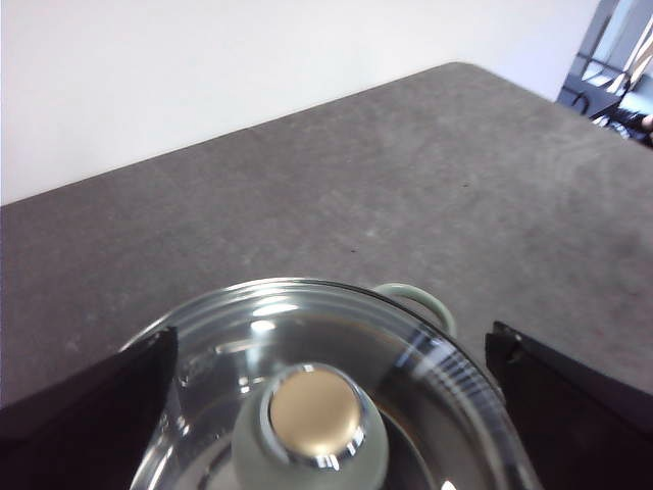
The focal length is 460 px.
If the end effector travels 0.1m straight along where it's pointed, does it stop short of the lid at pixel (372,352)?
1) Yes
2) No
1
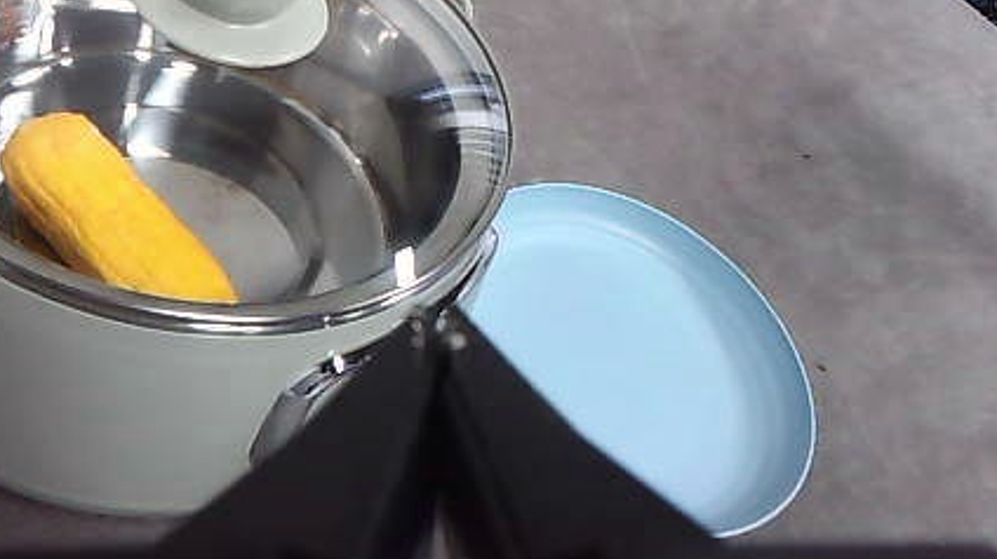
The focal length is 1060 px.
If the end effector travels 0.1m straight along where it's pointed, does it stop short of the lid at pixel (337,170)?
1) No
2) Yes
2
